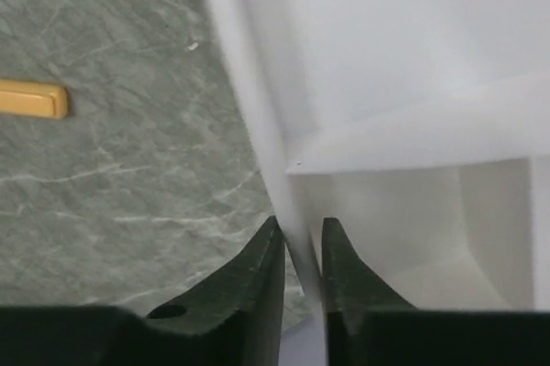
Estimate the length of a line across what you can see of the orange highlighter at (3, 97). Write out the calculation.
True size ~ 2.2 cm
Edges: (2, 112), (6, 80)
Apparent size = sqrt((6 - 2)**2 + (112 - 80)**2) = 32 px
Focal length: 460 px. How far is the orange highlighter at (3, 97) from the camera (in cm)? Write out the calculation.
Depth = focal length * true size / apparent size = 460 * 2.2 / 32 = 31.6 cm
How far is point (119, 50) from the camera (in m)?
0.311
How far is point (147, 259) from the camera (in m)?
0.387
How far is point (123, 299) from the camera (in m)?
0.403
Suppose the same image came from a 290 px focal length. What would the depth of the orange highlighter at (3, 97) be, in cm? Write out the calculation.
Depth = focal length * true size / apparent size = 290 * 2.2 / 32 = 19.9 cm
